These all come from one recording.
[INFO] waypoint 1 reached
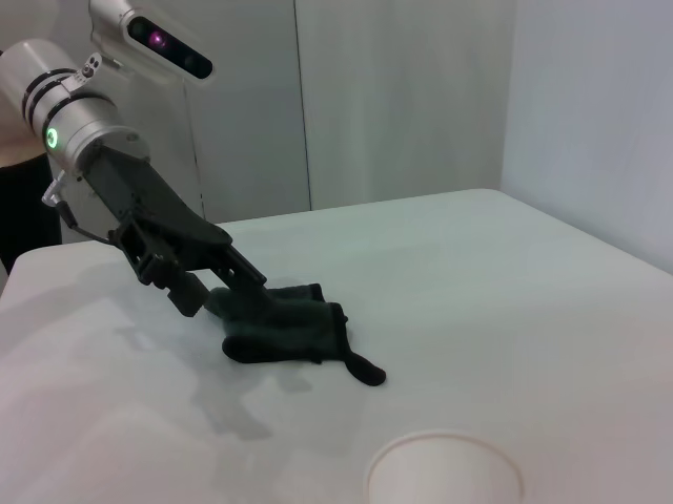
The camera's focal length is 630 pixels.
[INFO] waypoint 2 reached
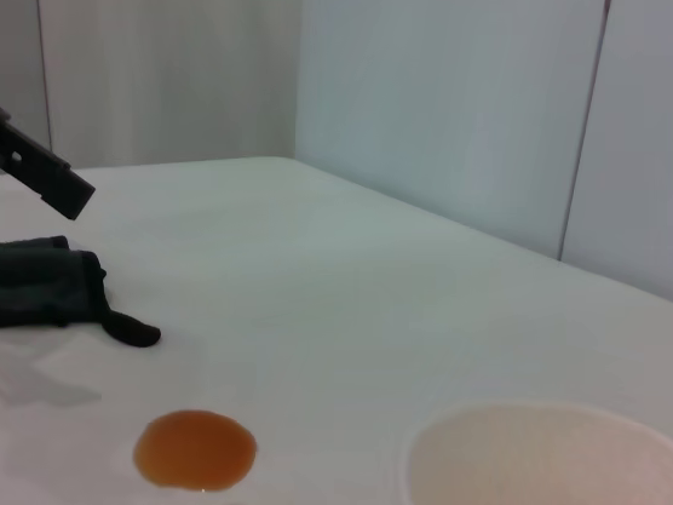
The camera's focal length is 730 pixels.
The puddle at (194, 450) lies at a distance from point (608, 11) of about 39.9 centimetres.
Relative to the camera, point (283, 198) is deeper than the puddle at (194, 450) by 37.3 centimetres.
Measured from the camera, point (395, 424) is 32.0 centimetres away.
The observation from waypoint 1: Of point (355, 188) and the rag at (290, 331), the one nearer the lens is the rag at (290, 331).
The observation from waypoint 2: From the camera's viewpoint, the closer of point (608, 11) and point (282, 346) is point (282, 346).
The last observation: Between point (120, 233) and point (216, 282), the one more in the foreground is point (216, 282).
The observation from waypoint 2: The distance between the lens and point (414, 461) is 29.5 centimetres.
